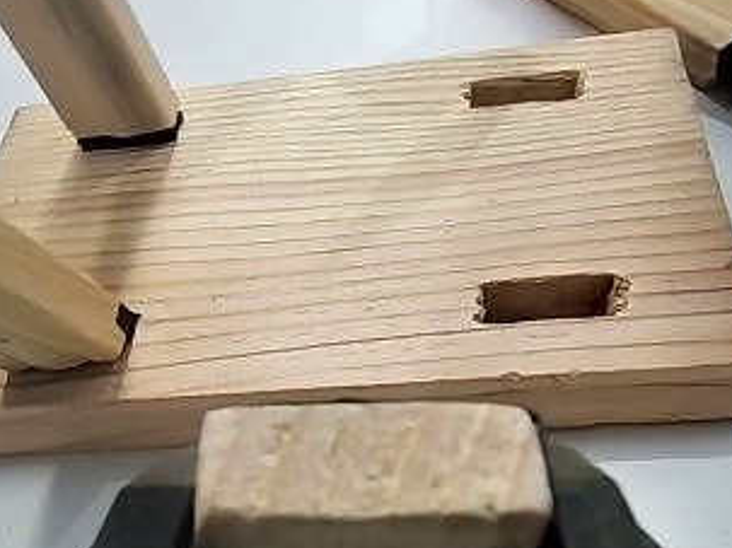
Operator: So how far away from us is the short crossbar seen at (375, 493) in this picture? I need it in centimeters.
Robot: 6.3 cm.
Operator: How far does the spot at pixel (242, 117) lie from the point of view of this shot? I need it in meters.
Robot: 0.237 m.
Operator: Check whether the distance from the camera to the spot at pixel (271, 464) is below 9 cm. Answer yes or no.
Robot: Yes.
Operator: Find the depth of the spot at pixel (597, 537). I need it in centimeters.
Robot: 6.3 cm.
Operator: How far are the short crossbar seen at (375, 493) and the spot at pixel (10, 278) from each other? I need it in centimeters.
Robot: 12.4 cm.
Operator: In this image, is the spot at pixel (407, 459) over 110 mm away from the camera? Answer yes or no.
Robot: No.
